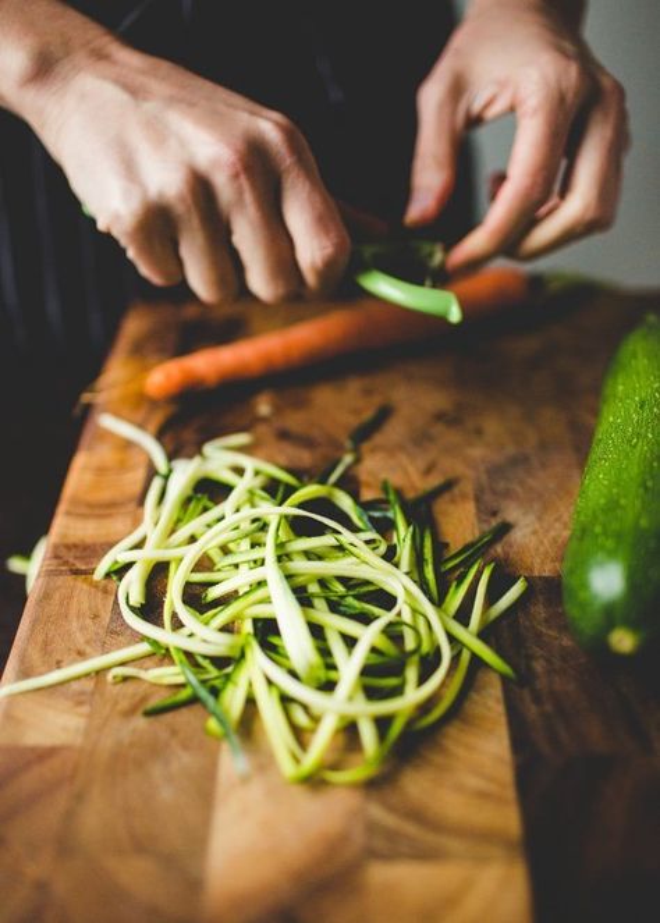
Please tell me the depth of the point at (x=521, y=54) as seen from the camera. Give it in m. Maybe 0.542 m.
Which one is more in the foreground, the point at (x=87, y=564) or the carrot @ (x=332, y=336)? The point at (x=87, y=564), by the look of it.
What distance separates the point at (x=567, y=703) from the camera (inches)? About 17.0 in from the camera.
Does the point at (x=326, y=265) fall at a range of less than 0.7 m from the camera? yep
